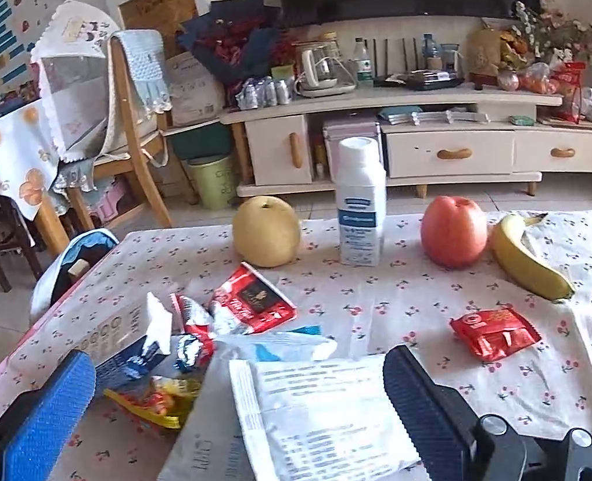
Find the distance between the spot at [443, 239] and the camera. Report lengths in cm. 35.0 centimetres
I need to know: is the spot at [518, 367] over 11 centimetres from the camera? (Y/N) Y
the spot at [65, 312] further from lens than the spot at [370, 153]
(Y/N) Y
